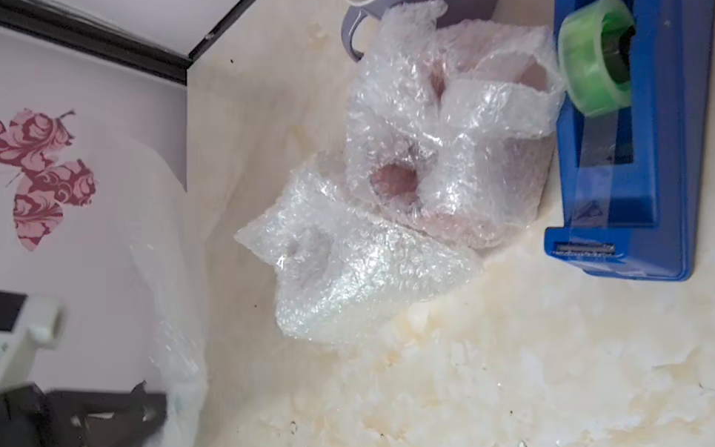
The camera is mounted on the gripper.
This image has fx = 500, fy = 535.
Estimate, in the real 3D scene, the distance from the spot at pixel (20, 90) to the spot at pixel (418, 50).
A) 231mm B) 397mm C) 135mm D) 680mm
D

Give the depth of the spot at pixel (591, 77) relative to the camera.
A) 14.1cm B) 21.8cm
B

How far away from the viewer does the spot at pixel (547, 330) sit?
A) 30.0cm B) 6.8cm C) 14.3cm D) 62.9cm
A

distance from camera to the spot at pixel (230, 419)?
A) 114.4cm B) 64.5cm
B

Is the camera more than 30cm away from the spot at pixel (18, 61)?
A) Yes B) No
A

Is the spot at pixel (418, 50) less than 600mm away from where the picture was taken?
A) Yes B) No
A

